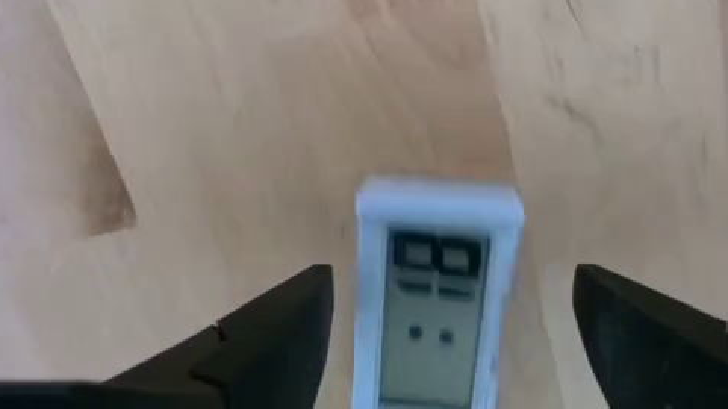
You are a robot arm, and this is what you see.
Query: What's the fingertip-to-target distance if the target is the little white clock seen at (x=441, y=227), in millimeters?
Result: 20 millimeters
